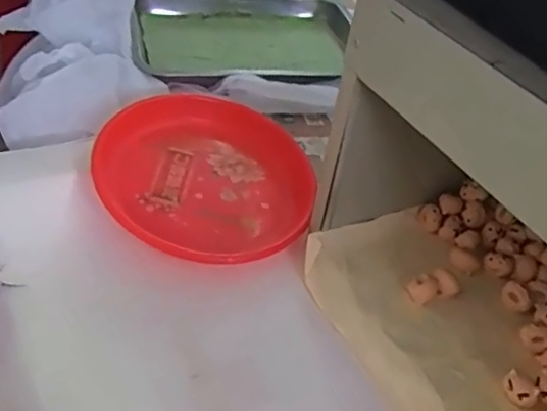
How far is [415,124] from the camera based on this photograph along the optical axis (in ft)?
1.716

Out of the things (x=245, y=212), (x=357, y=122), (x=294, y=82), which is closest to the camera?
(x=357, y=122)

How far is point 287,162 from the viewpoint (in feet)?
2.383

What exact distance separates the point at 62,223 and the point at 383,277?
12.46 inches

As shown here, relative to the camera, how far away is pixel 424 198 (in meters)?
0.623

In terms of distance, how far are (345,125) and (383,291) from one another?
167 millimetres

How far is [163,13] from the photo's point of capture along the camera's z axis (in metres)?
0.945

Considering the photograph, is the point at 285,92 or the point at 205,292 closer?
the point at 205,292

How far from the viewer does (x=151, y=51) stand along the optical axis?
0.921m

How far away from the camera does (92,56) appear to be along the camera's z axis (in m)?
0.710

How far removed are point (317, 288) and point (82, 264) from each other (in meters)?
0.226

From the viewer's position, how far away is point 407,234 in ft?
2.008

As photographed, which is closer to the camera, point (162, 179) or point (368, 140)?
point (368, 140)

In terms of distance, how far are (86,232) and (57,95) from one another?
218 millimetres

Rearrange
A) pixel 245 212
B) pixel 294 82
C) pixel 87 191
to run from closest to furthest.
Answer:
1. pixel 87 191
2. pixel 245 212
3. pixel 294 82

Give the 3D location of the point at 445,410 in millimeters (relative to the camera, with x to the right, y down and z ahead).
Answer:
(142, 169, 479)

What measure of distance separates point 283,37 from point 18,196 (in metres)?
0.536

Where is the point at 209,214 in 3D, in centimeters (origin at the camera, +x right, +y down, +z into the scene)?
(-6.8, 0.9, 61.8)

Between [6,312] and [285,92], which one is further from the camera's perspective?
[285,92]

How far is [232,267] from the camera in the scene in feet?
1.841

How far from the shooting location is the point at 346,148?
0.530m

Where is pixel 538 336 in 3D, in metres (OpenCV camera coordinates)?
(0.240, 0.119, 0.527)

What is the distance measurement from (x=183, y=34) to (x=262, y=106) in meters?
0.282
